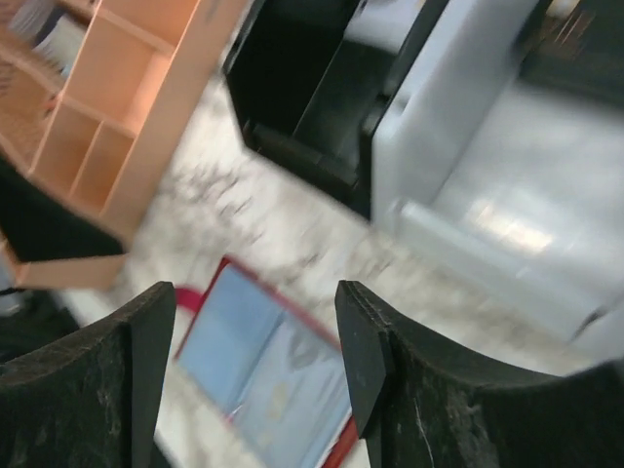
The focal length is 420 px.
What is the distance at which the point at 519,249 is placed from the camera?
0.226 meters

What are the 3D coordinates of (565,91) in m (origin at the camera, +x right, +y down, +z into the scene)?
(0.125, -0.071, 0.220)

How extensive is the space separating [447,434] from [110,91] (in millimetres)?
417

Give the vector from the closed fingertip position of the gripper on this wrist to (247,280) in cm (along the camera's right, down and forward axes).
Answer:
(-3.0, 1.6, 16.9)

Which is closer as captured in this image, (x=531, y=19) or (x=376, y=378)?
(x=376, y=378)

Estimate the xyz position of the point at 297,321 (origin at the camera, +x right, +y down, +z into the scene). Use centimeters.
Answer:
(-1.0, 6.0, 29.0)

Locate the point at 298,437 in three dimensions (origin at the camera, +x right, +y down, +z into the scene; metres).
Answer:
(-0.009, 0.128, 0.264)

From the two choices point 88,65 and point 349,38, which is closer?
point 349,38

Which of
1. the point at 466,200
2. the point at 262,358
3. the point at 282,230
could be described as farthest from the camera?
the point at 282,230

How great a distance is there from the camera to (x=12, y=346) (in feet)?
0.588

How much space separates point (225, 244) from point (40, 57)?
35.8cm

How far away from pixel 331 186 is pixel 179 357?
0.646 feet

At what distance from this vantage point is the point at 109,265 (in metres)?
0.404

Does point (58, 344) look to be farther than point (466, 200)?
No

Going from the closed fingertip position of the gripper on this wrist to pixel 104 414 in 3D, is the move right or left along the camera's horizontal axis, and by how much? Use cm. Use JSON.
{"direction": "left", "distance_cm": 2.2}

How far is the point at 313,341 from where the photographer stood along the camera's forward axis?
11.00 inches

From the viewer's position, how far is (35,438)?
0.186ft

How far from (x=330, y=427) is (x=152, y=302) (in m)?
0.179

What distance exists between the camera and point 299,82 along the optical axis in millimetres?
292

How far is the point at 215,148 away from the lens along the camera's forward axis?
36.5 cm

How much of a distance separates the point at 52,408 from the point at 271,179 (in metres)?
0.273

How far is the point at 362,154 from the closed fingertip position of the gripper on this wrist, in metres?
0.092

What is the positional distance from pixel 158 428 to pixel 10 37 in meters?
0.485

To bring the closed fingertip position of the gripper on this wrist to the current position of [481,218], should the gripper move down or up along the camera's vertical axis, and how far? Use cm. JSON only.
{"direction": "up", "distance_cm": 2.8}

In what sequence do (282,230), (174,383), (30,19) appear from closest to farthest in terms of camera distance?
(282,230)
(174,383)
(30,19)

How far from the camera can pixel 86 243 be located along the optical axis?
0.264 meters

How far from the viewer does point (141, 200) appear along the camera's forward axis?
395 mm
